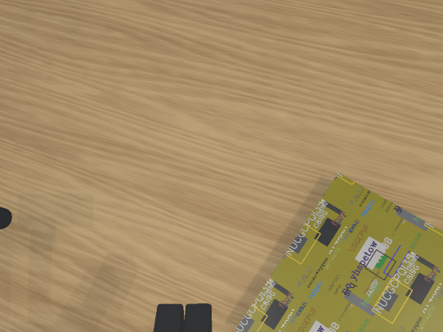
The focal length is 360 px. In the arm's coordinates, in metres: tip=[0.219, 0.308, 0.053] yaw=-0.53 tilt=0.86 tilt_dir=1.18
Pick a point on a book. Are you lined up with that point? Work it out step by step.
Book: at (388, 316)
Going straight down, the gripper lands at: (232, 304)
Gap right in the picture: about 0.103 m
Gap up in the picture: about -0.007 m
Picture right, in the arm's axes = (cos(yaw), sin(yaw)) = (cos(-0.53), sin(-0.53)) = (0.863, -0.506)
Picture up, in the arm's axes = (-sin(yaw), cos(yaw)) = (0.506, 0.863)
Move = gap right * picture right + gap up * picture up = 0.103 * (0.863, -0.506) + (-0.007) * (0.506, 0.863) = (0.085, -0.058) m
Target = tip + move = (0.219, 0.308) + (0.085, -0.058) = (0.304, 0.250) m
Distance to move = sqrt(0.085^2 + (-0.058)^2) = 0.103 m
Lined up (within 0.02 m)? 0.103 >= 0.02, so no
